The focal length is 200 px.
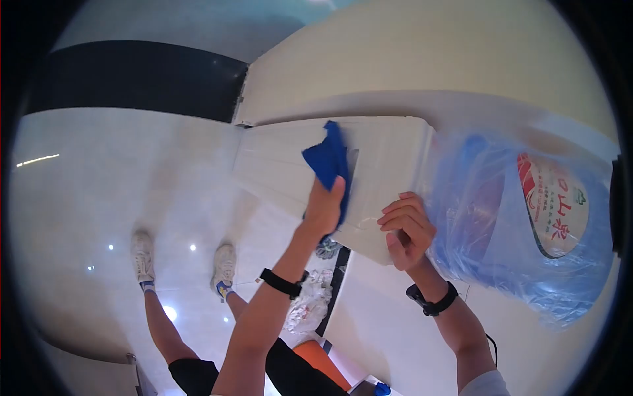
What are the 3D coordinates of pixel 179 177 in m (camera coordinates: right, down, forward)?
(-0.586, -0.121, 0.702)

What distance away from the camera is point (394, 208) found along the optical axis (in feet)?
0.902

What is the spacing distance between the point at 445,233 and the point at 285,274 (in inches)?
10.01

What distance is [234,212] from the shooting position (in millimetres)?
865

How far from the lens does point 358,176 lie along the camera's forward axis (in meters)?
0.344

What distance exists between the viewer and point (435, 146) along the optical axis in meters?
0.270

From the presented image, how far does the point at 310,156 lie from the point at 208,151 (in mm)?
593

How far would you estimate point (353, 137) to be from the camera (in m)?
0.356

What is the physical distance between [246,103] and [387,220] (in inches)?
27.96

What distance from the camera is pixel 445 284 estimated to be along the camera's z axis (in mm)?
287

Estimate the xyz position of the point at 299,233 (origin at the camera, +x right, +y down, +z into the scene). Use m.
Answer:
(-0.032, 0.047, 0.353)

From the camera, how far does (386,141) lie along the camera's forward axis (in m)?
0.317

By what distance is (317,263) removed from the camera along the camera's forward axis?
1336 millimetres

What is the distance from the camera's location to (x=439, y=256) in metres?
0.261

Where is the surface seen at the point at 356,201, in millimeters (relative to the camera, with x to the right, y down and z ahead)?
(65, -9, 342)

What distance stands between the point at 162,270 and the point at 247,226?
53.3cm

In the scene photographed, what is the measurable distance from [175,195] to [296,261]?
71.3 cm
